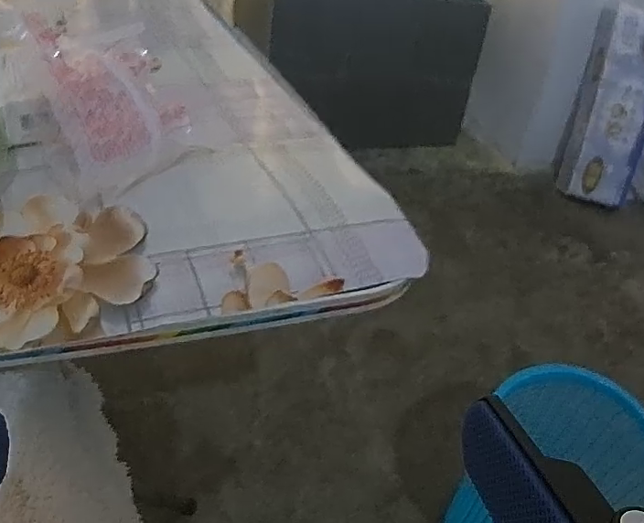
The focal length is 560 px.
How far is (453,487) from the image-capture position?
0.703m

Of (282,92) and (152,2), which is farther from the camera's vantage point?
(152,2)

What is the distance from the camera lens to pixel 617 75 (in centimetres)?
117.8

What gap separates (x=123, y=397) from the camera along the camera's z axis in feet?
2.369

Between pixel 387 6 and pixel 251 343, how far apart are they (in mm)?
769

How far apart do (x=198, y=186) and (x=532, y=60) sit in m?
1.217

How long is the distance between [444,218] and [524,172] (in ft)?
1.259

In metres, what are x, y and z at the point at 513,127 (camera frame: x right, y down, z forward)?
(0.509, -0.344, 1.400)

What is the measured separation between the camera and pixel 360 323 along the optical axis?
2.979 feet

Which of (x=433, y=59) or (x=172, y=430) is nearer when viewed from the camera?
(x=172, y=430)

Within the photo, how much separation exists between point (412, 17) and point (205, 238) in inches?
41.10

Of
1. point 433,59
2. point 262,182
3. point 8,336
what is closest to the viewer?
point 8,336

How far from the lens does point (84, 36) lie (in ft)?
1.660

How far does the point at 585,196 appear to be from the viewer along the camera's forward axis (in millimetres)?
1335

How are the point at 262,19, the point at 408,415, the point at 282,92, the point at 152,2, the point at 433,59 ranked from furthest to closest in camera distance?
the point at 433,59, the point at 262,19, the point at 408,415, the point at 152,2, the point at 282,92

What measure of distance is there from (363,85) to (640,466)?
981 mm

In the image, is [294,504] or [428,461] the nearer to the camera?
[294,504]

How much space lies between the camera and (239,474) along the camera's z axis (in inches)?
26.38

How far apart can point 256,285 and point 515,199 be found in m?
1.129

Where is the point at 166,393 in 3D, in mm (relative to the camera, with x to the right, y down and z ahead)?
(-208, 182, 741)

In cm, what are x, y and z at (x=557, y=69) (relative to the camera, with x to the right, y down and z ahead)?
(59.5, -46.3, 126.3)

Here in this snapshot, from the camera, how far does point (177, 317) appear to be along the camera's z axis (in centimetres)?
26.5

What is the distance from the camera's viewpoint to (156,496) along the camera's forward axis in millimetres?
623
